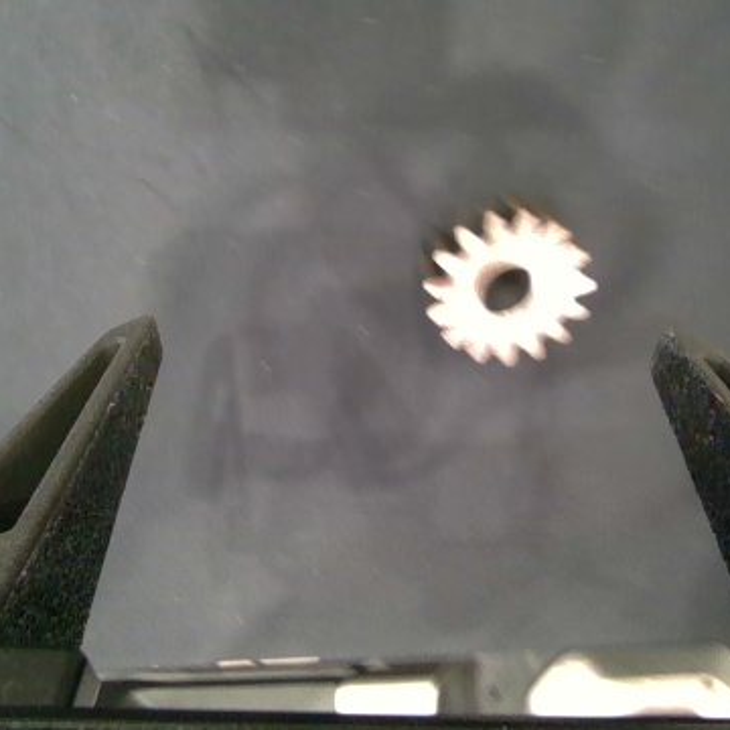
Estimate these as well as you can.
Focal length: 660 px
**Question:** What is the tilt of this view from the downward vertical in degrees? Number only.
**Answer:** 30

